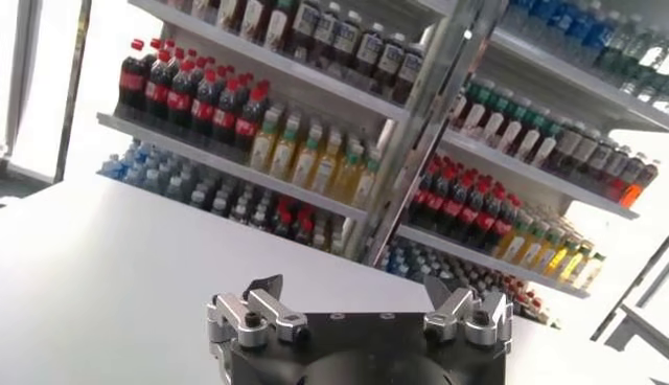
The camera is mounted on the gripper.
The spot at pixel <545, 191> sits 160.0 cm from the camera.
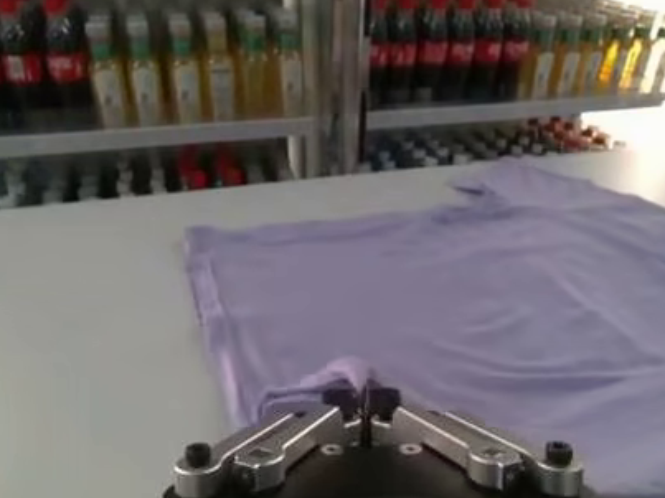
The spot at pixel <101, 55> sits 100.3 cm from the camera.
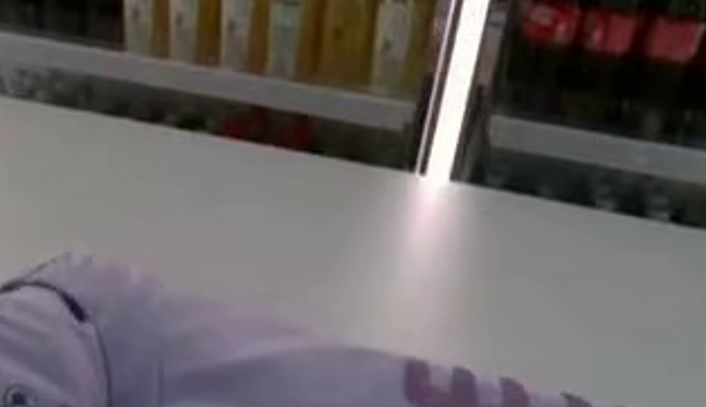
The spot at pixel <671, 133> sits 98.6 cm from the camera.
